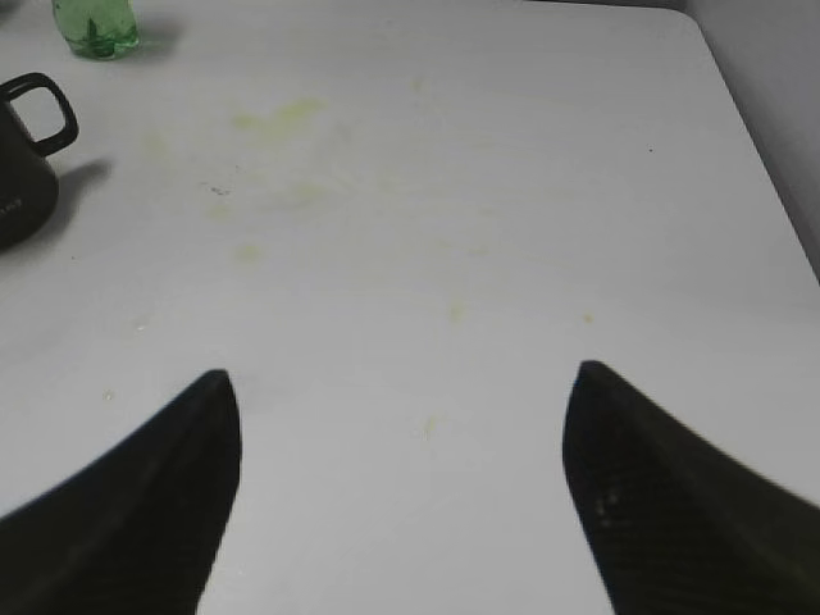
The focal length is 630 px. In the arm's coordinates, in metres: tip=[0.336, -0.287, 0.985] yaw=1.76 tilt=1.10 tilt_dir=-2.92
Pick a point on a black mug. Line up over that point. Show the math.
Black mug: pixel (26, 154)
Where the gripper would land: below the image
Error right in the image ≈ -0.236 m
Error up in the image ≈ 0.252 m
Image right, in the arm's axes = (cos(yaw), sin(yaw)) = (cos(1.76), sin(1.76)) = (-0.188, 0.982)
Image up, in the arm's axes = (-sin(yaw), cos(yaw)) = (-0.982, -0.188)
Move = error right × image right + error up × image up = -0.236 × (-0.188, 0.982) + 0.252 × (-0.982, -0.188) = (-0.203, -0.279) m
New position = tip + move = (0.336, -0.287) + (-0.203, -0.279) = (0.133, -0.566) m
Distance to move = √((-0.203)² + (-0.279)²) = 0.345 m
Lined up before the move (within 0.02 m)? 0.345 ≥ 0.02, so no
